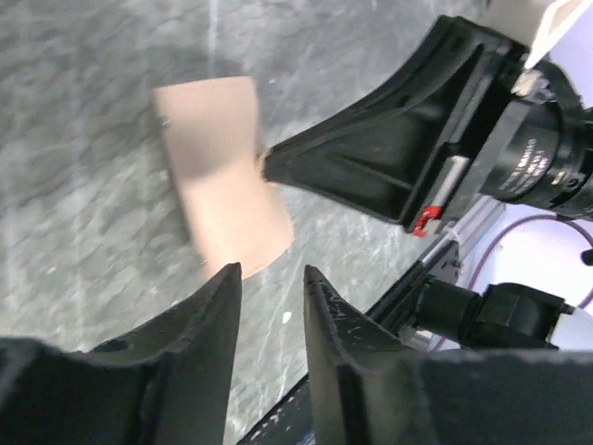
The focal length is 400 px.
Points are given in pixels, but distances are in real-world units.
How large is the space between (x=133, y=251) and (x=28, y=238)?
0.053 metres

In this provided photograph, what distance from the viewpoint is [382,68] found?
1.159ft

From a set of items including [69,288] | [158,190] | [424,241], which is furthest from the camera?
[424,241]

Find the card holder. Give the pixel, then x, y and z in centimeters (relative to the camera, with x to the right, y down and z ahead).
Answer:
[220, 181], at (-4.0, -2.2, 21.2)

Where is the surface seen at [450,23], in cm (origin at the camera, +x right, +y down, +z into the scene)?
(7.4, -9.5, 19.2)

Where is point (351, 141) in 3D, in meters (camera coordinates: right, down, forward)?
(0.029, -0.042, 0.209)

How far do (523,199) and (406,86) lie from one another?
0.089 metres

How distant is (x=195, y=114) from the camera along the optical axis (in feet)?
0.640

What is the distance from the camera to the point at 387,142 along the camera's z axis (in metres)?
0.207

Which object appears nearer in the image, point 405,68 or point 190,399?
point 190,399

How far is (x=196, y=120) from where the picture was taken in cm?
19.6

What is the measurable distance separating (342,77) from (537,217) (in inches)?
19.11

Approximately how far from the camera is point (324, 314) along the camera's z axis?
0.095 meters

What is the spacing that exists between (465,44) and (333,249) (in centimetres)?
21.4

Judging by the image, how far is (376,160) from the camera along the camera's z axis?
0.700ft

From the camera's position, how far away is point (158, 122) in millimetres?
216

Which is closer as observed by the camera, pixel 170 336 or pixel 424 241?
pixel 170 336

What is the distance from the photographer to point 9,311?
18.3 centimetres
